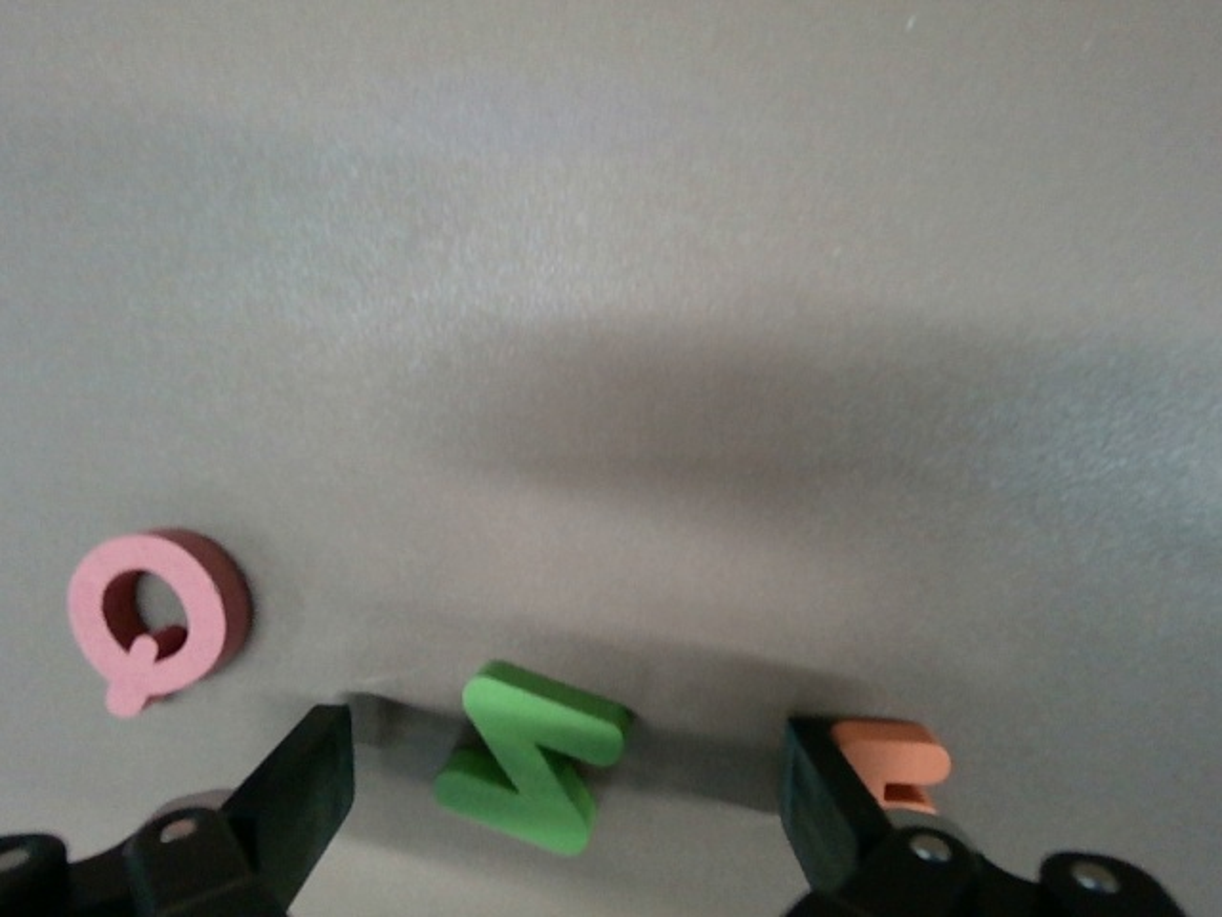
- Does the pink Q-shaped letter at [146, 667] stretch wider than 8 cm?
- No
